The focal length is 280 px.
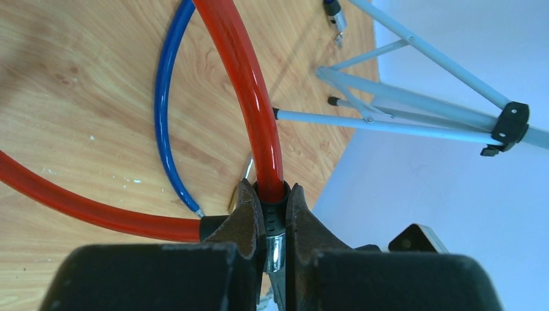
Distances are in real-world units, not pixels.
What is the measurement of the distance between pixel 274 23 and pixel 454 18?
399 mm

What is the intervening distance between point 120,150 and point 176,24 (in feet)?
0.424

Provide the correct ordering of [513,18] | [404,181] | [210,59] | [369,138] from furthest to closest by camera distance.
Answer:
[369,138] > [404,181] > [513,18] > [210,59]

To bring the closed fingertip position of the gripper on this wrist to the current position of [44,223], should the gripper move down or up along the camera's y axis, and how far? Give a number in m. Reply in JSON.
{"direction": "down", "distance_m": 0.038}

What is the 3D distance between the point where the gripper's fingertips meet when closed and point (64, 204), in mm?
117

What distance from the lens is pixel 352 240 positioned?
0.803m

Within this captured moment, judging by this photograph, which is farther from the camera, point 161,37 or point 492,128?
point 492,128

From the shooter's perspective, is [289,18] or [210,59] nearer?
[210,59]

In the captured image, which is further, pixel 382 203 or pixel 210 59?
pixel 382 203

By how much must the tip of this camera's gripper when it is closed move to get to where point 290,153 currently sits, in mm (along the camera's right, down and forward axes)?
(23, -26, 407)

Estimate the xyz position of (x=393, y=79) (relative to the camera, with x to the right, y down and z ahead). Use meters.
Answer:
(0.339, -0.234, 0.826)

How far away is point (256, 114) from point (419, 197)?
785mm

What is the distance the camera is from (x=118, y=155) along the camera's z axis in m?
0.266

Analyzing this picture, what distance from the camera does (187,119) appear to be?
1.038 feet

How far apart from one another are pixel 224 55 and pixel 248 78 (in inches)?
0.46

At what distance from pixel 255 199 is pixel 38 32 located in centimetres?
19.5

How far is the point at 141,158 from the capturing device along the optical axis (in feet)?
0.947

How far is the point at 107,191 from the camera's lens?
0.272 m

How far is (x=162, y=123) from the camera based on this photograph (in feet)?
0.923

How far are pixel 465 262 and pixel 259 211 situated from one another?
8.1 cm

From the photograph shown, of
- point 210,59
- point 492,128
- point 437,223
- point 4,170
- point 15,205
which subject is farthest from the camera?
point 437,223

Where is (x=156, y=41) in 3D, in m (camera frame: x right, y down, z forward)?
(-0.111, -0.105, 0.251)

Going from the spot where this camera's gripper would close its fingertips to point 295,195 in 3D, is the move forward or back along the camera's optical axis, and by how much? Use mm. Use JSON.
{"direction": "back", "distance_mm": 27}

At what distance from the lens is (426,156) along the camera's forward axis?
2.632 ft

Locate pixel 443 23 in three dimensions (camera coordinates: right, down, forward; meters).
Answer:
(0.334, -0.275, 0.566)

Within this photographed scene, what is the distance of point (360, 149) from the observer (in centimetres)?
87.6

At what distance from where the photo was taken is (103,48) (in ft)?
0.722
